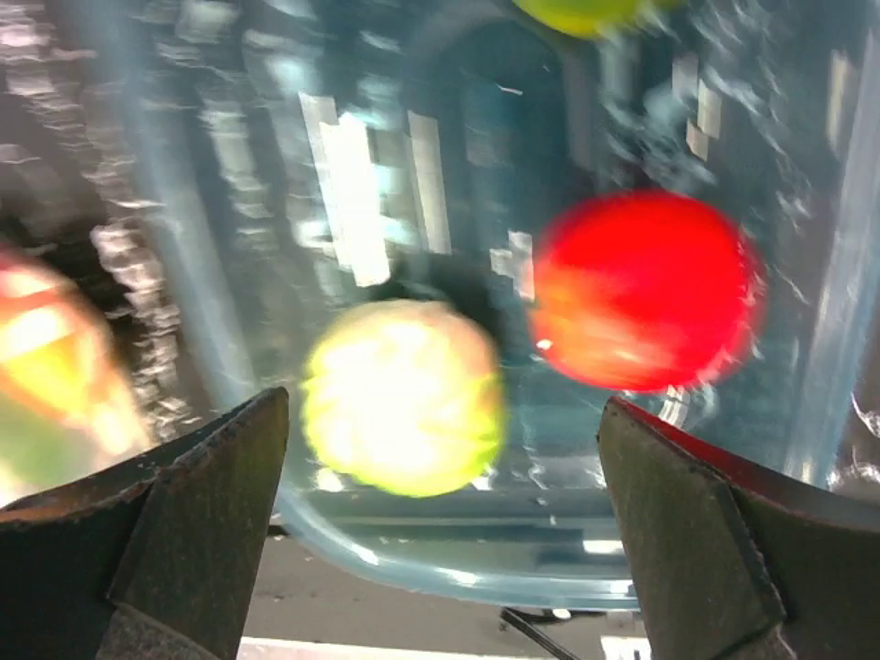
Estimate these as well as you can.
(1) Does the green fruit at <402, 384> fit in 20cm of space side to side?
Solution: yes
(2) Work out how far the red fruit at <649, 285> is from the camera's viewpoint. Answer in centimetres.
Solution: 19.3
